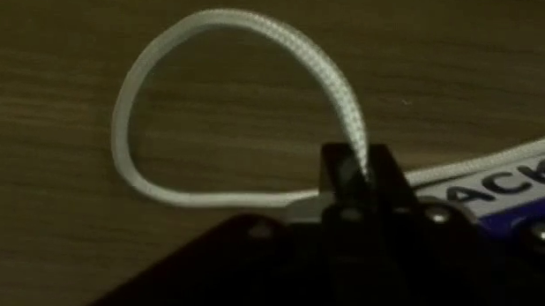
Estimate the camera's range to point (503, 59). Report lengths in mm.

The camera is 277 millimetres from point (503, 59).

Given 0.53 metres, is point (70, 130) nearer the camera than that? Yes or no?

Yes

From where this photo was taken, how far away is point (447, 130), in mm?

The depth is 287 millimetres.

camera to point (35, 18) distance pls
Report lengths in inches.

That's 9.4 inches.

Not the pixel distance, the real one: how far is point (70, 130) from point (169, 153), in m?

About 0.041 metres, straight-line.

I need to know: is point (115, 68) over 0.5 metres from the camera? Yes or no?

No

